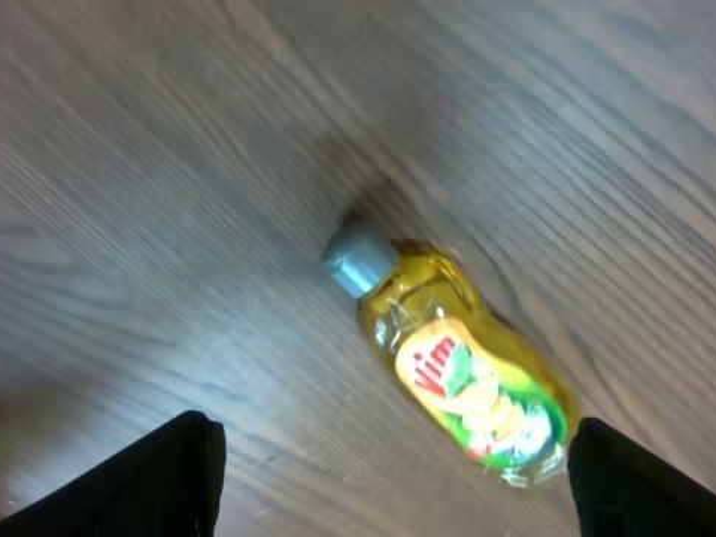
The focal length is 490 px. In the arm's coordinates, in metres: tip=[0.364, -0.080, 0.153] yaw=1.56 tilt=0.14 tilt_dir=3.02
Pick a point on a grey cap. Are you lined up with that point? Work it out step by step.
Grey cap: pixel (358, 255)
Going straight down, the gripper lands at: (386, 254)
Error right in the image ~ -0.012 m
Error up in the image ~ 0.000 m
Image right, in the arm's axes = (cos(yaw), sin(yaw)) = (cos(1.56), sin(1.56)) = (0.011, 1.000)
Image up, in the arm's axes = (-sin(yaw), cos(yaw)) = (-1.000, 0.011)
Move = error right * image right + error up * image up = -0.012 * (0.011, 1.000) + 0.000 * (-1.000, 0.011) = (0.000, -0.012) m
New position = tip + move = (0.364, -0.080) + (0.000, -0.012) = (0.364, -0.092) m
Length of the move = sqrt(0.000**2 + (-0.012)**2) = 0.012 m
Lined up (within 0.02 m)? 0.012 < 0.02, so yes
